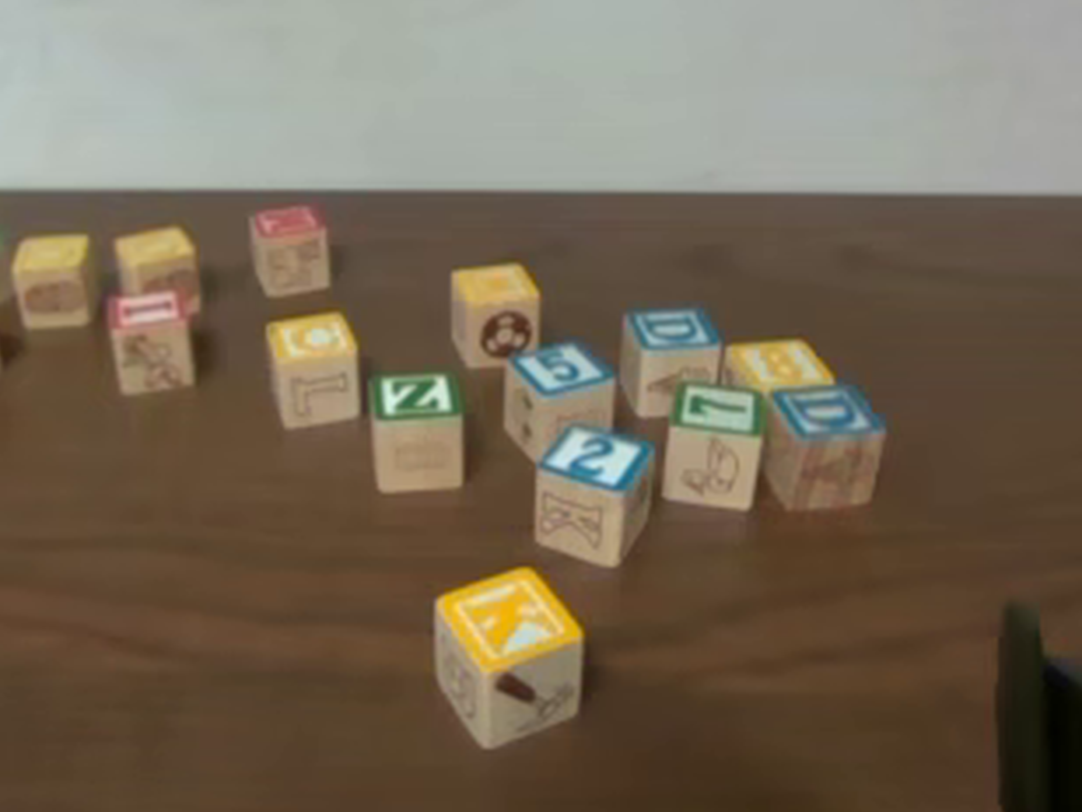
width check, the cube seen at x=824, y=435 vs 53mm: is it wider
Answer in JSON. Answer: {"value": false}
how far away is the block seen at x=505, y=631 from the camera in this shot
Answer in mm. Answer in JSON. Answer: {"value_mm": 295}
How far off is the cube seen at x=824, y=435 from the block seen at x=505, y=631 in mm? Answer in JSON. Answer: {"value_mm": 138}
